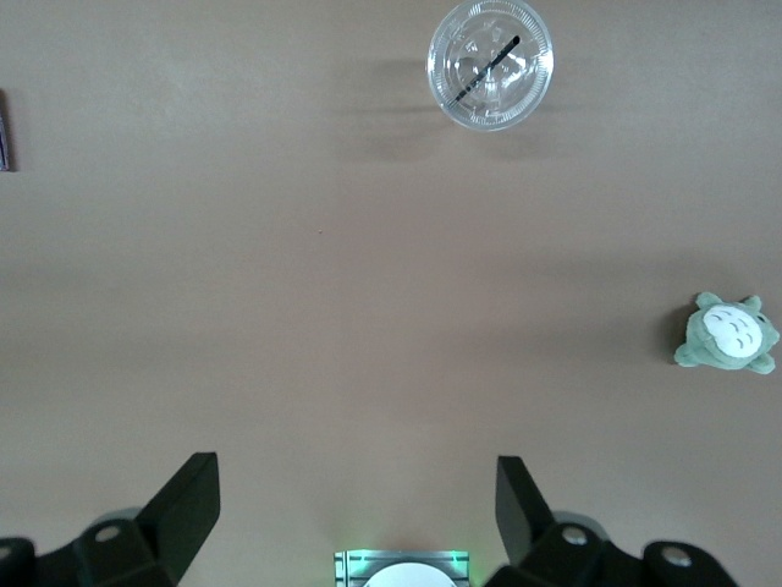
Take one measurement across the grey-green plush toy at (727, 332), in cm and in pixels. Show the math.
Physical size ≈ 7.5 cm
Edges: (724, 368), (731, 303)
Size in pixels = √((731 - 724)² + (368 - 303)²) = 65 px
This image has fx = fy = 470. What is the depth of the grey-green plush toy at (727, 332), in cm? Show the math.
Distance = focal length × physical size / size in pixels = 470 × 7.5 / 65 = 54.2 cm
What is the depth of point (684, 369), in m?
0.583
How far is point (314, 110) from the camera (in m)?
0.509
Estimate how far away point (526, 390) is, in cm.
59.2
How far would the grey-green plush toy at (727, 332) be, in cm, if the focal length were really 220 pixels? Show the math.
Distance = focal length × physical size / size in pixels = 220 × 7.5 / 65 = 25.4 cm
